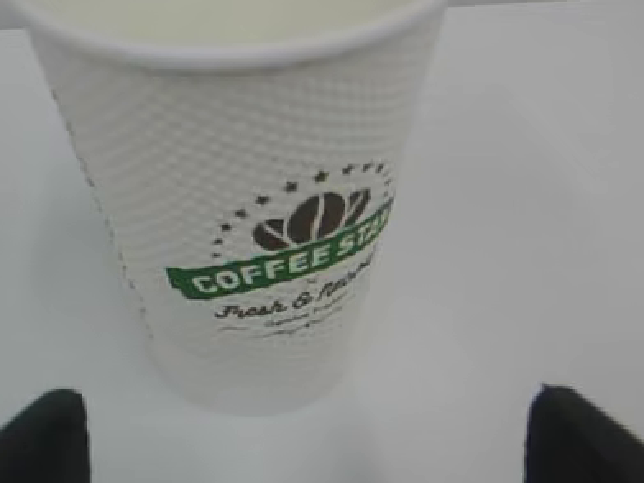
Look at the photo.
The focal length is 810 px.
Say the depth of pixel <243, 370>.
19.5 cm
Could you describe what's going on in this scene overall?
A white textured disposable cup with a green banner and a coffee bean logo stands on a plain, pale surface. Two dark, blurry gripper tips show at the lower left and lower right corners. Nothing else is sitting on the surface in view.
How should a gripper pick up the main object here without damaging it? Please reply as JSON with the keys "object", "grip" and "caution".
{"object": "paper cup", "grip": "close gently around the sides, keeping it upright", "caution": "squeezing too hard could crush the wall"}
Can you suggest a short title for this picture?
Within the Gripper's Reach
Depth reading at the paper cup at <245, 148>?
13.8 cm
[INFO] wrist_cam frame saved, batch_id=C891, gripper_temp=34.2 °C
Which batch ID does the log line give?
The log line gives the batch ID as C891.
